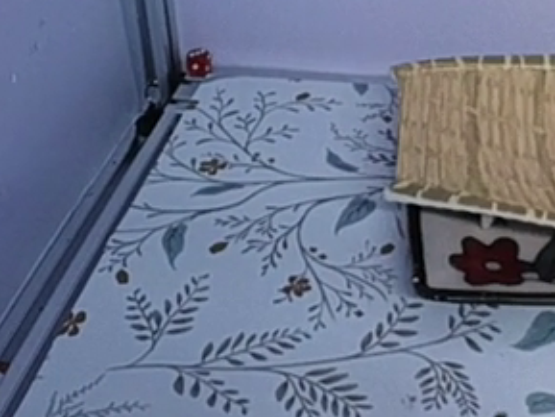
Input: How far does pixel (10, 141) lie from the point of view of this shot?
Output: roughly 34.1 centimetres
Input: Given pixel (189, 218) and pixel (127, 337), return the one closer to the camera.
Output: pixel (127, 337)
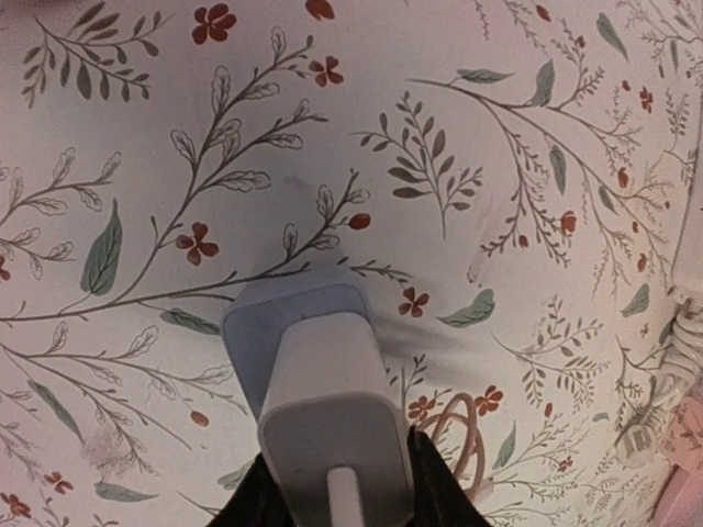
Input: How far does the white plug located at (330, 384) lie from the point of view of this shot?
Output: roughly 6.5 centimetres
Input: Given pixel (156, 167) and pixel (549, 399), return the one closer to the camera.
Output: pixel (156, 167)
